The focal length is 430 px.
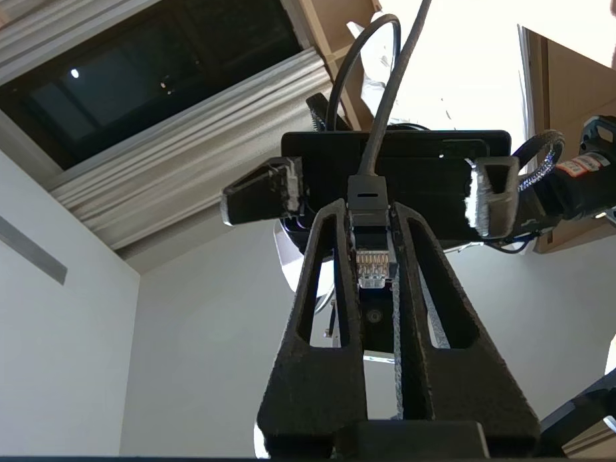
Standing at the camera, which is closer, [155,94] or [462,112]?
[462,112]

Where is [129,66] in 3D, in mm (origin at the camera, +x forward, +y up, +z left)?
(2478, 928, 999)

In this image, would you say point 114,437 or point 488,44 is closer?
point 488,44

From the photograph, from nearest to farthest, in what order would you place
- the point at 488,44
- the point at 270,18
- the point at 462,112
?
1. the point at 488,44
2. the point at 462,112
3. the point at 270,18

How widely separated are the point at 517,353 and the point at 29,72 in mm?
2807

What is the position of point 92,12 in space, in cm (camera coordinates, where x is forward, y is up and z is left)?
(223.3, 110.4, 109.0)

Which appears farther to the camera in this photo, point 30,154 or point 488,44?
point 30,154

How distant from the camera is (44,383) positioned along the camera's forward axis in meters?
1.947

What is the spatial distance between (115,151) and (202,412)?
5.075 ft

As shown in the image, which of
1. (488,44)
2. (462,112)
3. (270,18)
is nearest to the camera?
(488,44)

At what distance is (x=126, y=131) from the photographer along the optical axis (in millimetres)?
2698

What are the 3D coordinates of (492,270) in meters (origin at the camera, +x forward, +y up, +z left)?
(1.978, -0.184, -0.870)

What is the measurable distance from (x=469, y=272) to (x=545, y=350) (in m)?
0.485

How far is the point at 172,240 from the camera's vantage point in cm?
293.4

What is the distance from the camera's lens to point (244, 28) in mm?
2455

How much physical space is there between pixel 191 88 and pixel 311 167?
261.2 centimetres

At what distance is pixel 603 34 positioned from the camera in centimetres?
45.8

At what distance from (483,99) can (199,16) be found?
64.20 inches

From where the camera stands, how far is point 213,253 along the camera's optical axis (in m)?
2.890

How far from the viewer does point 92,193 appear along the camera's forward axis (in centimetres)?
261.2

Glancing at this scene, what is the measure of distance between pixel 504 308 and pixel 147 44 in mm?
2296

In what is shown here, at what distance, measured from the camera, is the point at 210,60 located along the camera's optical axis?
252.9 cm

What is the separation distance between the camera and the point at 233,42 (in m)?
2.489
